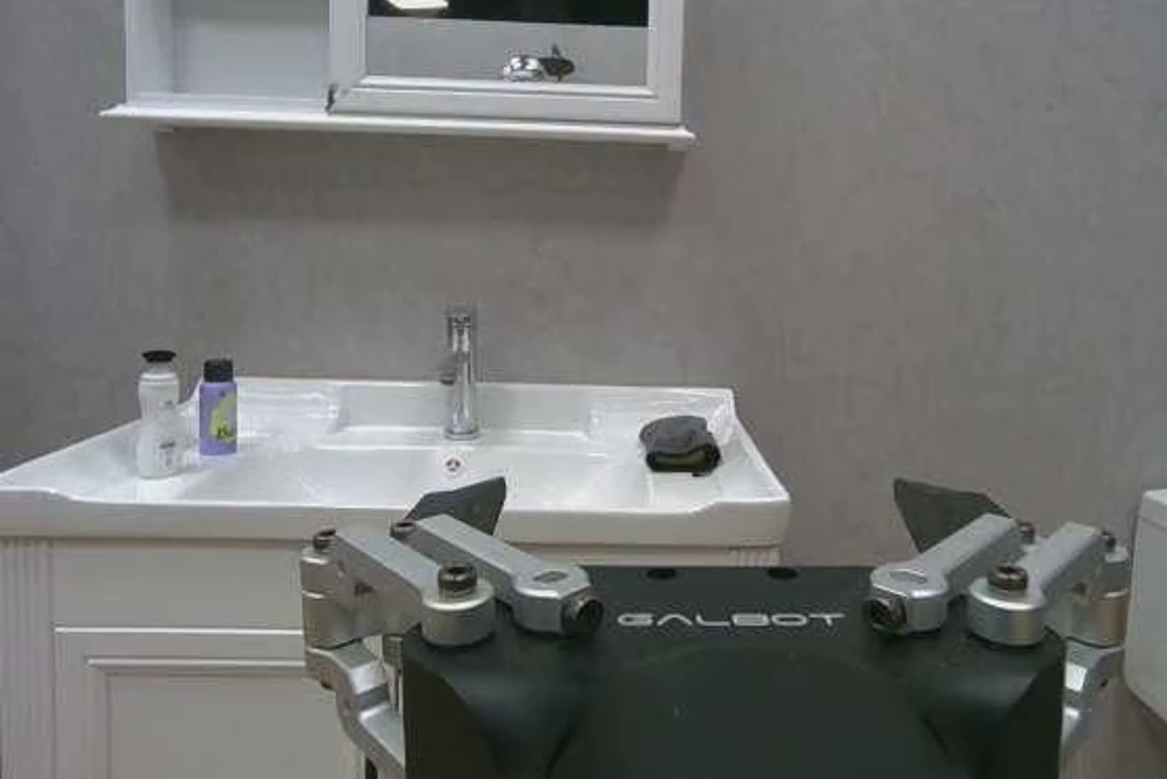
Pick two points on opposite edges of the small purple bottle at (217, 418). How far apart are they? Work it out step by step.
Physical size: about 12.7 cm
Endpoints: (217, 358), (217, 456)
Size in pixels = 456 - 358 = 98 px
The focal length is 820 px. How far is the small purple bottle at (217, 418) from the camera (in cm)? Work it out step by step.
Depth = focal length * physical size / size in pixels = 820 * 12.7 / 98 = 106.3 cm
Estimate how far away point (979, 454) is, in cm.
129.3
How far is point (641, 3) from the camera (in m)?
1.123
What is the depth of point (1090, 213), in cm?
126.6
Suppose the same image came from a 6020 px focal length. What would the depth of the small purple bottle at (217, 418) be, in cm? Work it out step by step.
Depth = focal length * physical size / size in pixels = 6020 * 12.7 / 98 = 780.1 cm
